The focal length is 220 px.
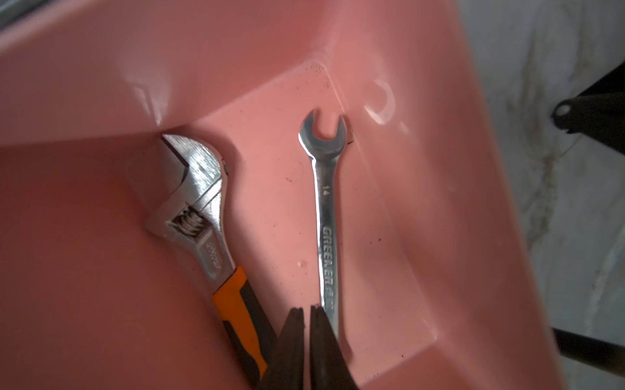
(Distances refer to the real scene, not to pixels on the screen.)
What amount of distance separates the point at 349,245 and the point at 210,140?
0.111 m

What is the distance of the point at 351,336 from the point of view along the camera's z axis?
6.38 inches

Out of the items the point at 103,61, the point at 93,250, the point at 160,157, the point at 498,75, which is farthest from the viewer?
the point at 498,75

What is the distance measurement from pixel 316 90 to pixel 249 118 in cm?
4.5

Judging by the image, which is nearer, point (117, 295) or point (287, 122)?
point (117, 295)

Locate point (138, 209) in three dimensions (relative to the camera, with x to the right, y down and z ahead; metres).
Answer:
(-0.095, 0.008, 0.122)

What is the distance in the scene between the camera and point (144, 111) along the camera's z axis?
0.306 ft

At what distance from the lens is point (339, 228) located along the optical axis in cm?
15.0

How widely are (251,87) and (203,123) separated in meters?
0.036

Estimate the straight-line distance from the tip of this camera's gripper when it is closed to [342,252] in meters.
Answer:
0.063

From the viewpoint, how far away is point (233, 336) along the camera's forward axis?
137 mm

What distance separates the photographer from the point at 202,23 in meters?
0.066

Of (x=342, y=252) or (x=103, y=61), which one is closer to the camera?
(x=103, y=61)

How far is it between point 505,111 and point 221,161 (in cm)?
19.4

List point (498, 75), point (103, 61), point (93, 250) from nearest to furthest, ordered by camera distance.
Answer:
point (103, 61) < point (93, 250) < point (498, 75)

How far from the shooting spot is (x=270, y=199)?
14.4 cm

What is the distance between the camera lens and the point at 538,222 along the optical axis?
16.9 centimetres

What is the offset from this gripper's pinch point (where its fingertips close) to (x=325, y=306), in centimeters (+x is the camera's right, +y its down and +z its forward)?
(1.1, 2.2, 5.6)

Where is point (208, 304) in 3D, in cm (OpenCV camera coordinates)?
(-6.5, 6.7, 14.3)

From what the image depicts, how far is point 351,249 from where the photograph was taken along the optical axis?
0.500ft

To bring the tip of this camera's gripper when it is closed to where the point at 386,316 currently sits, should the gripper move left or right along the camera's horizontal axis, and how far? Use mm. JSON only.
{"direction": "right", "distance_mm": 57}

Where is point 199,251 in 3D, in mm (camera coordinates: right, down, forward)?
(-68, 33, 136)

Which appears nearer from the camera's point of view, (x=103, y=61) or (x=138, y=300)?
(x=103, y=61)

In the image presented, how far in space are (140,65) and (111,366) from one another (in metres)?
0.102

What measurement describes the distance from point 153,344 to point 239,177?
88 mm

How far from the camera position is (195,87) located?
9.6 cm

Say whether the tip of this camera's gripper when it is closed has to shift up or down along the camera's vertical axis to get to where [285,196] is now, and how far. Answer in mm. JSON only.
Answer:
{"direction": "up", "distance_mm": 49}
